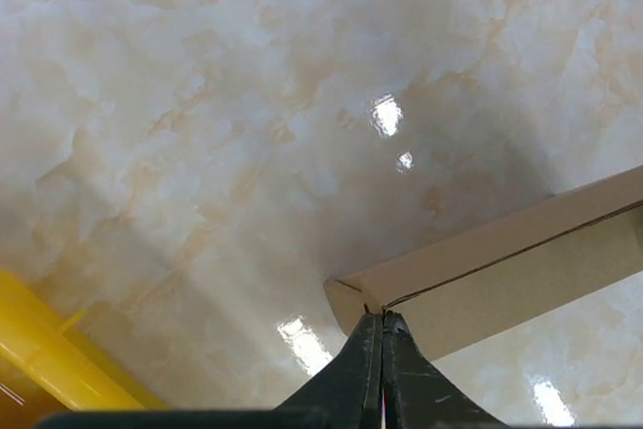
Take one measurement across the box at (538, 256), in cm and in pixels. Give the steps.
Real size ≈ 3.7 cm
Opposite edges: (522, 211), (557, 307)
Size in the image = √((557 - 522)² + (307 - 211)²) = 102 px
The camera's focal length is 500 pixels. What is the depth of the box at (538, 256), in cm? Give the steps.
Distance from the camera = focal length · real size / size in the image = 500 · 3.7 / 102 = 18.1 cm
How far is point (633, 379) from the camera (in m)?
0.298
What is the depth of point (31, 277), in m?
0.201
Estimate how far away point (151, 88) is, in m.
0.203
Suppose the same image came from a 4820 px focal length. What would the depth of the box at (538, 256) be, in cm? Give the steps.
Distance from the camera = focal length · real size / size in the image = 4820 · 3.7 / 102 = 174.8 cm
